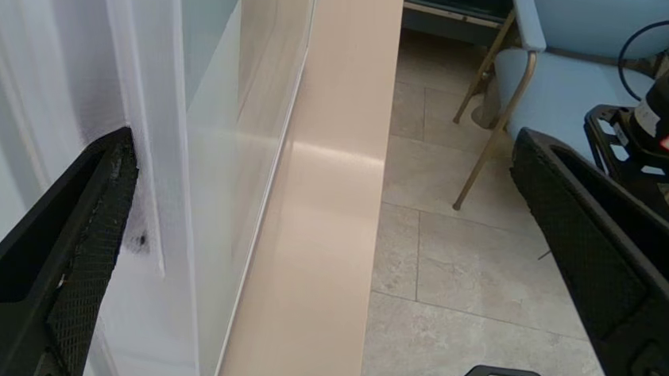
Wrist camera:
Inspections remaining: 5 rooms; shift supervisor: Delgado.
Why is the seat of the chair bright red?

It is light blue, not red.

Pixel (516, 60) closer than 2 metres to the lens?

yes

What distance is pixel (436, 264) from the camera at? Tell me briefly.

Roughly 1.530 metres from the viewpoint.

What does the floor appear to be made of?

The floor appears to be made of stone or ceramic tiles.

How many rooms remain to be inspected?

There are 5 rooms remaining to be inspected.

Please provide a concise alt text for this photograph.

Two black gripper fingers frame a smooth beige surface, with a chair standing on the floor beyond.

Say the depth of the spot at pixel (322, 192). Answer in a sentence.

It's about 0.449 metres away.

If I drew a straight line from the spot at pixel (322, 192) to pixel (305, 147), how long would it be? Tell me briefly.

roughly 0.056 metres

